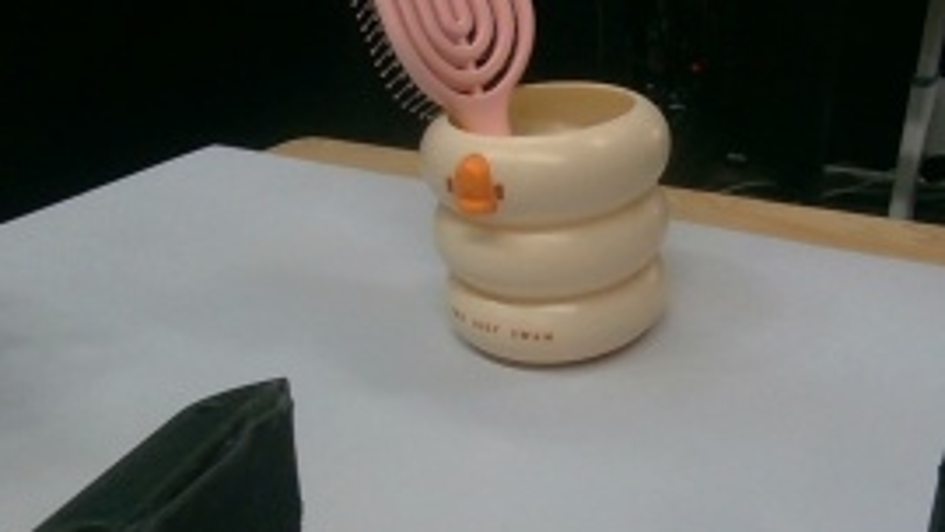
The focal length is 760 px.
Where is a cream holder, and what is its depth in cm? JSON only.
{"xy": [551, 208], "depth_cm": 28.4}
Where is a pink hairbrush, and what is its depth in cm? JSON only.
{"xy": [449, 8], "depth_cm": 29.2}
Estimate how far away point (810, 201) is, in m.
1.71
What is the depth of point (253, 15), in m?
1.05
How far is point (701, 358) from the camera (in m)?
0.33
